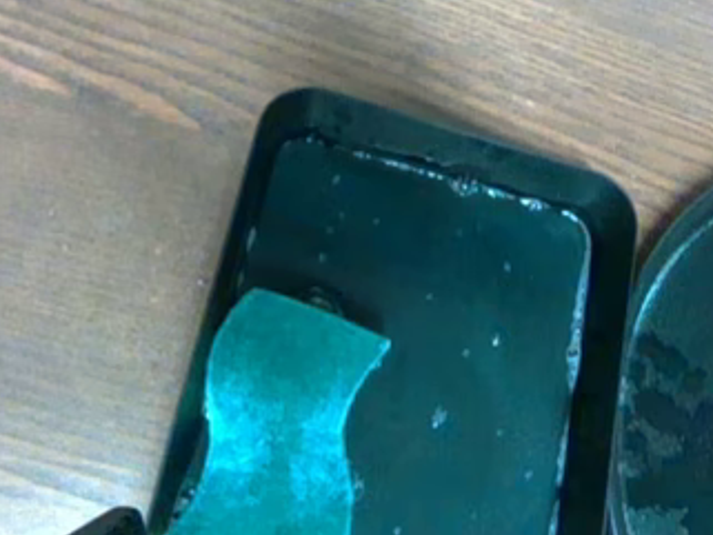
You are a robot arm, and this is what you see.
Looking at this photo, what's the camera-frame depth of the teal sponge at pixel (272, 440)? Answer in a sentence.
In this image, the depth of the teal sponge at pixel (272, 440) is roughly 298 mm.
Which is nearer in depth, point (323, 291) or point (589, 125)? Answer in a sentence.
Of point (323, 291) and point (589, 125), the lower depth value goes to point (323, 291).
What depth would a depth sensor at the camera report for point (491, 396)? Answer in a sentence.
From the viewpoint of this photo, point (491, 396) is 345 mm away.
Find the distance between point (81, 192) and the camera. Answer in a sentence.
The distance between the lens and point (81, 192) is 345 mm.
